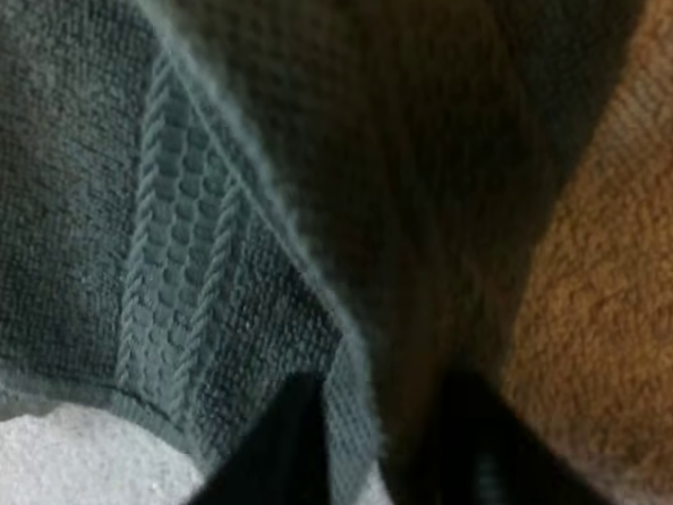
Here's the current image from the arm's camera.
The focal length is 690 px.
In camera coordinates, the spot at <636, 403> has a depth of 14 centimetres.
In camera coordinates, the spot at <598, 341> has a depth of 14 centimetres.
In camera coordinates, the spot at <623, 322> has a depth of 14 centimetres.
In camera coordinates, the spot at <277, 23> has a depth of 9 centimetres.
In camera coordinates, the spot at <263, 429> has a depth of 8 centimetres.
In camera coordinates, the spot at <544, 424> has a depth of 15 centimetres.
